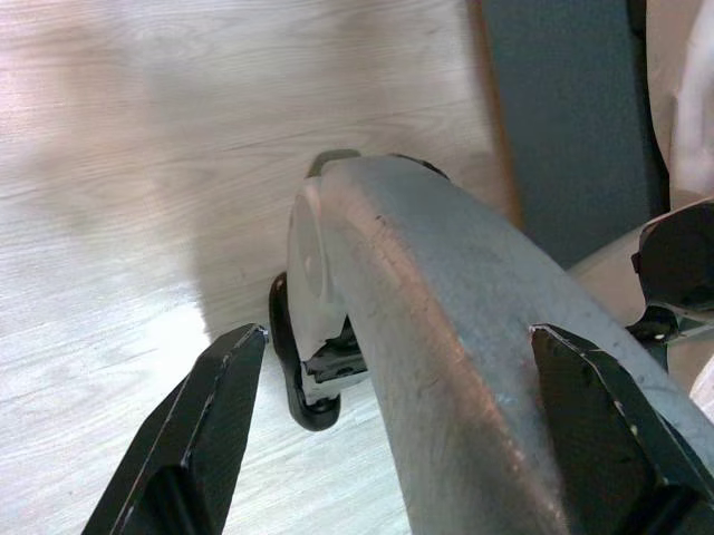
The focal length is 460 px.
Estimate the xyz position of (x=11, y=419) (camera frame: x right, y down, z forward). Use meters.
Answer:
(-0.358, 0.156, 0.461)

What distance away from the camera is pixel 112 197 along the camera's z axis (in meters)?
0.47

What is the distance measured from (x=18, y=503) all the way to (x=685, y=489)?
0.61m

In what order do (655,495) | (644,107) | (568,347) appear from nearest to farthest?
(655,495) < (568,347) < (644,107)

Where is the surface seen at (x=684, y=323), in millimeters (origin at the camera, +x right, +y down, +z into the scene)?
(227, 40, 315)

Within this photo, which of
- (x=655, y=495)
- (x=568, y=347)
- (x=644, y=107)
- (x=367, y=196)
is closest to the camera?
(x=655, y=495)

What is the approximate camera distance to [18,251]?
17.56 inches

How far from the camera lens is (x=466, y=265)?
14.0cm

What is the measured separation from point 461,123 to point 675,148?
27.4 centimetres

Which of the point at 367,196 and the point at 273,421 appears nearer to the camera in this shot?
the point at 367,196

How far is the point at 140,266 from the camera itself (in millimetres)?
490

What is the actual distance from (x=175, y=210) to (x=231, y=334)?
43.8 cm

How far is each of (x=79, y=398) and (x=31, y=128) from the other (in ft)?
0.92

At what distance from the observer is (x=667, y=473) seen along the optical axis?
0.07m

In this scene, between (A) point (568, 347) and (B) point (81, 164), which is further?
(B) point (81, 164)

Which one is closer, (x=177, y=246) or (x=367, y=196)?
(x=367, y=196)

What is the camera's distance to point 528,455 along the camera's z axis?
9.3cm

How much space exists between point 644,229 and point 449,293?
25.8 centimetres

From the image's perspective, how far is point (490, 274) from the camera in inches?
5.48

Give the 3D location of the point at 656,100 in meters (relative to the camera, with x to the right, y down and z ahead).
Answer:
(0.266, -0.150, 0.405)

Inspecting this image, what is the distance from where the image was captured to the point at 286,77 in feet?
1.73

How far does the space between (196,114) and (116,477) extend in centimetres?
49.3

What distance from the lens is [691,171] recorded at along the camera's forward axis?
1.306ft
